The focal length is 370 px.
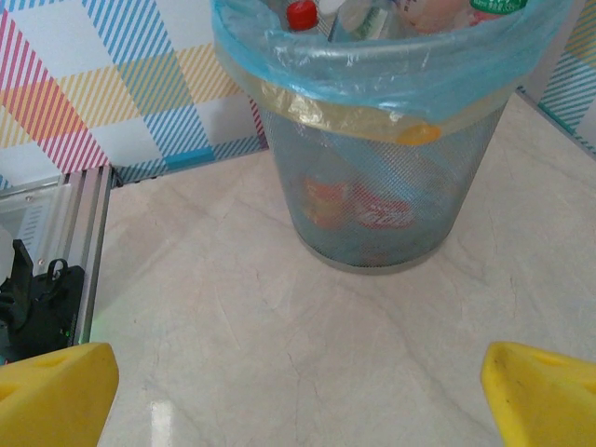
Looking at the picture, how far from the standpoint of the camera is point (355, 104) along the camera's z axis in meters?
0.23

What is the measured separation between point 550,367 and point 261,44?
223mm

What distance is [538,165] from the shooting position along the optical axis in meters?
0.51

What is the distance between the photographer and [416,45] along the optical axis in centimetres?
20.7

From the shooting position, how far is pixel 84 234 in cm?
53.9

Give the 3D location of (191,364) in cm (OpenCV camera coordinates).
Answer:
(-11.1, 15.2, 39.7)

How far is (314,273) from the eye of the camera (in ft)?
1.47

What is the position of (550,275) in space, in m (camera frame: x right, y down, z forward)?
(0.290, 0.057, 0.409)

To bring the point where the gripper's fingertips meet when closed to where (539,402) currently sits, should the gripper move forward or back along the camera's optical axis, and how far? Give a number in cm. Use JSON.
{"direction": "back", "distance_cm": 2.0}

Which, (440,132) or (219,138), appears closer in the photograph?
(440,132)

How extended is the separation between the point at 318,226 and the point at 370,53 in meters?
0.21

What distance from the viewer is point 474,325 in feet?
1.26

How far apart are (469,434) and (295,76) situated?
335mm

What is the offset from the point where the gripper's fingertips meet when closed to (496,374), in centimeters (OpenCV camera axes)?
(4.8, 0.1, -0.5)

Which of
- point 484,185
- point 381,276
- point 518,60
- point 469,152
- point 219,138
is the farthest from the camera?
point 219,138

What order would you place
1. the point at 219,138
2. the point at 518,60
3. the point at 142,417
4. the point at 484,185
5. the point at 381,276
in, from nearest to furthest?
the point at 518,60, the point at 142,417, the point at 381,276, the point at 484,185, the point at 219,138

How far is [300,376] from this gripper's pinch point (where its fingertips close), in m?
0.31

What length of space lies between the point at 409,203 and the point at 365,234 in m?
0.06

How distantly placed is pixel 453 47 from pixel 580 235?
1.163ft

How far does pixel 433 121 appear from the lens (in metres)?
0.24

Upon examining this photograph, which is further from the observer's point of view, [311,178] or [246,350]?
[246,350]

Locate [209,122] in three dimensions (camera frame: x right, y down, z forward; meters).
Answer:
(-0.143, -0.173, 0.618)

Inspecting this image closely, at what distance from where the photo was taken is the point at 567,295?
39.2 centimetres

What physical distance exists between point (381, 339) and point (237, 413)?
0.17 metres

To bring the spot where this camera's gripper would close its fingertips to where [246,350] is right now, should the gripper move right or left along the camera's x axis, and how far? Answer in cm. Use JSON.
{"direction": "left", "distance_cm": 5.3}

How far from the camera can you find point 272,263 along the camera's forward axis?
0.47 m

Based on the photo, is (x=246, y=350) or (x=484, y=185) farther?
(x=484, y=185)
